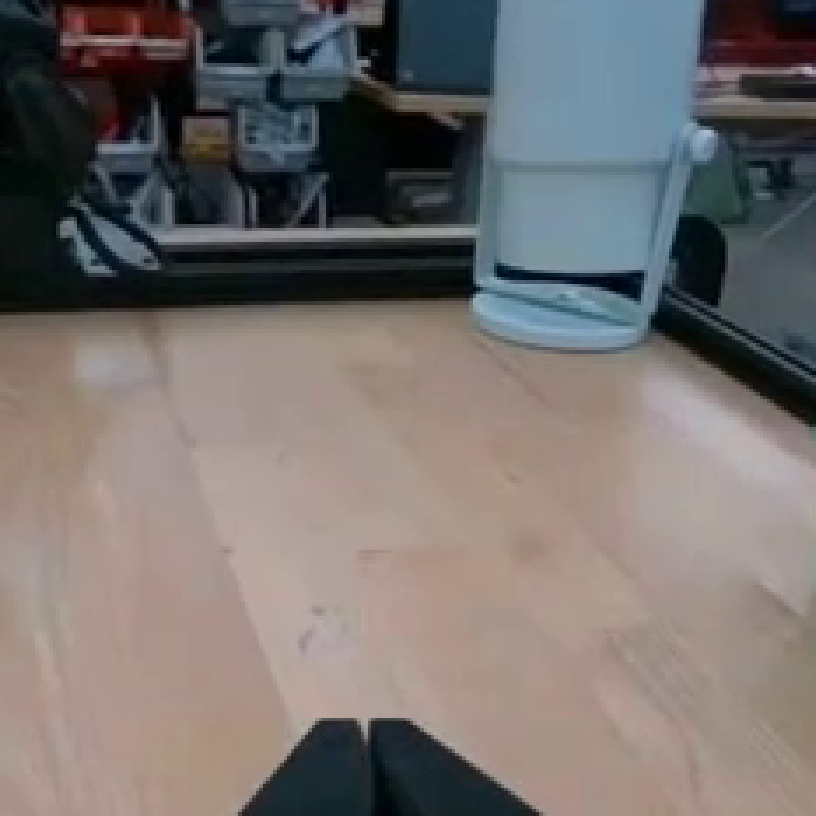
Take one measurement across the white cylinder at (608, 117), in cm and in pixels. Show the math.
Physical span ≈ 9.6 cm
Edges: (492, 108), (681, 123)
Apparent span = √((681 - 492)² + (123 - 108)²) = 190 px
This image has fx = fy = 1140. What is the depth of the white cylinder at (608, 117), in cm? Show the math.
Distance from the camera = focal length · physical span / apparent span = 1140 · 9.6 / 190 = 57.6 cm
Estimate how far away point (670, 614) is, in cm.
39.2
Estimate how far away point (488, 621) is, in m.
0.385
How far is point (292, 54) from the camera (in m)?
2.051
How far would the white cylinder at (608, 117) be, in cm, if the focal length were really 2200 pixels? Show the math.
Distance from the camera = focal length · physical span / apparent span = 2200 · 9.6 / 190 = 111.2 cm
